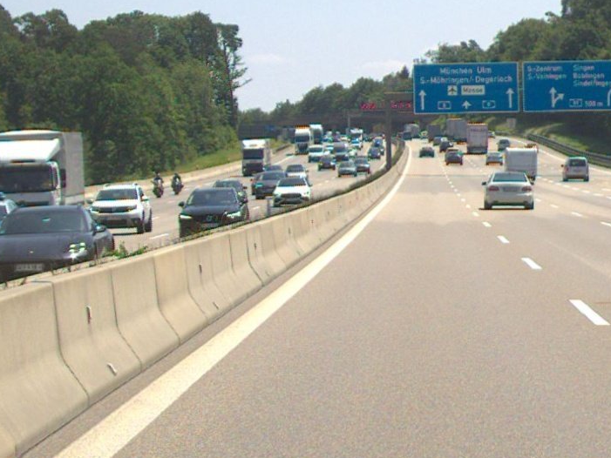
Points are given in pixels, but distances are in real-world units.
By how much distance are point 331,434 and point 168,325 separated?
7361 mm

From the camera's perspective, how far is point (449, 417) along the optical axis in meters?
18.5

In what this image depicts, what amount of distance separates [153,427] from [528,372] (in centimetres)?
567

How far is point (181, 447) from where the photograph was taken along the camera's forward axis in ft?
54.4

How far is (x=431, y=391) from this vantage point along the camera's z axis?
2071 centimetres

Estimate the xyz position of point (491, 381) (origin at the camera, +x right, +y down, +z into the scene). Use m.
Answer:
(1.35, 1.11, 21.78)

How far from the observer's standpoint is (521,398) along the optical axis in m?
20.4

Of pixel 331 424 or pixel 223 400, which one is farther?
pixel 223 400

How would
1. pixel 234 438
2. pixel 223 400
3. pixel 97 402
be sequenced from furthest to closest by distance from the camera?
1. pixel 223 400
2. pixel 97 402
3. pixel 234 438

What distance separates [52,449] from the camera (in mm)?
16296

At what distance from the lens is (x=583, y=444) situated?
16851 millimetres

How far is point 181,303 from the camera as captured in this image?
26086mm

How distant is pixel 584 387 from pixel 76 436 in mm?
5118

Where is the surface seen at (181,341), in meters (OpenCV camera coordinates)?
(-1.00, 0.91, 24.44)

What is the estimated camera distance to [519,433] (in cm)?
1748

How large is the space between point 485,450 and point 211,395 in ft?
14.2

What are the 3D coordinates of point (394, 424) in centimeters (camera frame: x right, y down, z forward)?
(54, 118, 1817)

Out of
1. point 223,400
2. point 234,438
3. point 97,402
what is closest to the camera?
point 234,438

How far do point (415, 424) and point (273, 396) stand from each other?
241cm

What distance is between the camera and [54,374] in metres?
17.7

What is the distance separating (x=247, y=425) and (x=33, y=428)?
2.38 metres

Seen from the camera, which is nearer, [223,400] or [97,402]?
[97,402]
